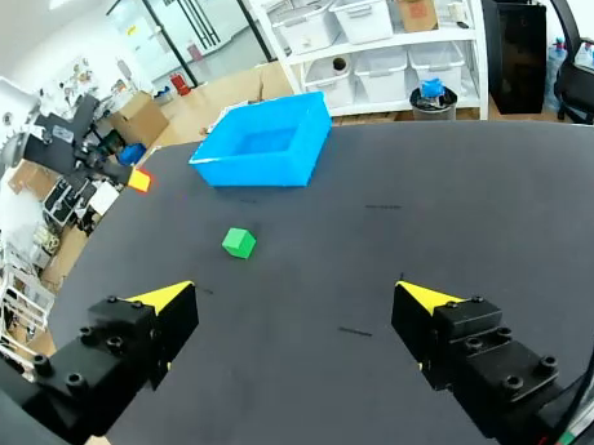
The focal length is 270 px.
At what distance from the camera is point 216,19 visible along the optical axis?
9.401 ft

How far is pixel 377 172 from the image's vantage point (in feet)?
1.228

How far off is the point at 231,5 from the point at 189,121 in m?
1.712

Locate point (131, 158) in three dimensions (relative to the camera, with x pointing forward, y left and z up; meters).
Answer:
(2.898, 2.086, 0.747)

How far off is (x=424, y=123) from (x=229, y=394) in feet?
1.573

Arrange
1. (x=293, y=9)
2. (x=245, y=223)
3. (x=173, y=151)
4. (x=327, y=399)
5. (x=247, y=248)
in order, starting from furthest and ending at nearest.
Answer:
1. (x=293, y=9)
2. (x=173, y=151)
3. (x=245, y=223)
4. (x=247, y=248)
5. (x=327, y=399)

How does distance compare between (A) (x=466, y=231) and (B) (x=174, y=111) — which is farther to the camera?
(B) (x=174, y=111)

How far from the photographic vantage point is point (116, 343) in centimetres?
6.0

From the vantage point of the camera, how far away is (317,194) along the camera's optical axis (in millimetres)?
395

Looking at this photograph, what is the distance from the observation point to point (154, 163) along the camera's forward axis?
0.733m

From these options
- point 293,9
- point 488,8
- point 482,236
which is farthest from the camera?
point 293,9

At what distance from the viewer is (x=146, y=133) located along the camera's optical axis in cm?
292.0

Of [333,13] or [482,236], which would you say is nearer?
[482,236]

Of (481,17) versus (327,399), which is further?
(481,17)

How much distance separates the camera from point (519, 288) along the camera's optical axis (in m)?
0.200

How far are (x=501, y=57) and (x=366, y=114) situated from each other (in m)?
0.947

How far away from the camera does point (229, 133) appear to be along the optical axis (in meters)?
0.542

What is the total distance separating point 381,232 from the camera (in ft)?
1.033

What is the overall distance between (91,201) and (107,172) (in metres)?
2.700

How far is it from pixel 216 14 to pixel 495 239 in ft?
13.239

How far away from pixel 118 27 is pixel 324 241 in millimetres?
5312

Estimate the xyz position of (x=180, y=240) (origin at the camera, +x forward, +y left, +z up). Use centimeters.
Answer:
(46.1, 21.0, -3.6)

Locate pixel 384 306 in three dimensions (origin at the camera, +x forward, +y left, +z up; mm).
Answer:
(262, -88, -88)
